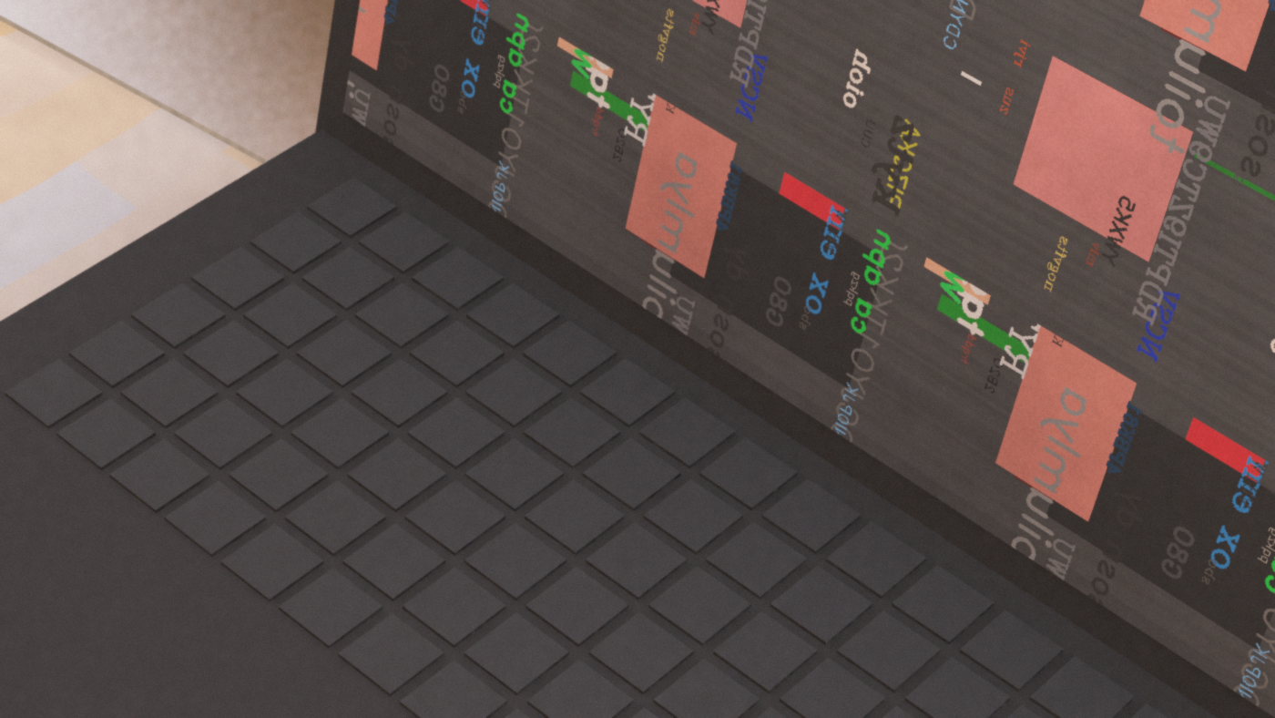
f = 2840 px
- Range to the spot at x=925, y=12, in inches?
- around 23.6 inches
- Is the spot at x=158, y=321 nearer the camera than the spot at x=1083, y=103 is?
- no
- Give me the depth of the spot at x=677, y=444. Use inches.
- around 26.0 inches
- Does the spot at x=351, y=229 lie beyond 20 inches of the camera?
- yes
